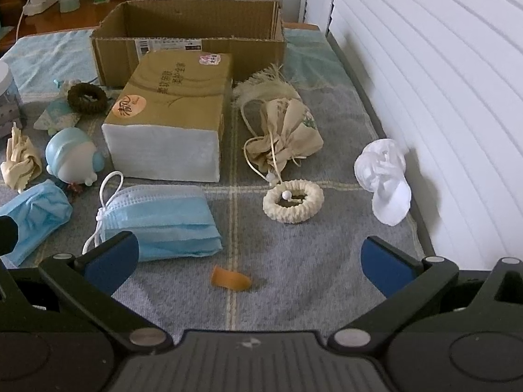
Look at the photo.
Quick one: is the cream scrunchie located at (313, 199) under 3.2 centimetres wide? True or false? False
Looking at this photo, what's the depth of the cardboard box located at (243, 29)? About 47.2 centimetres
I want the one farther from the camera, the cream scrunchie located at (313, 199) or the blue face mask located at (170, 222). The cream scrunchie
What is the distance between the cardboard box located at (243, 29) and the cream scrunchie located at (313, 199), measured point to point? About 30.7 centimetres
